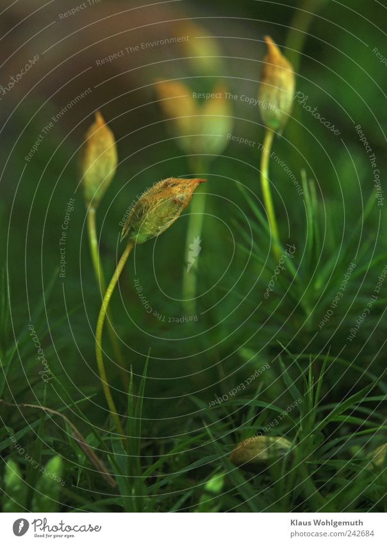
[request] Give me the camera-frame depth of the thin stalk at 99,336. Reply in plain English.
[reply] It's about 76 mm away.
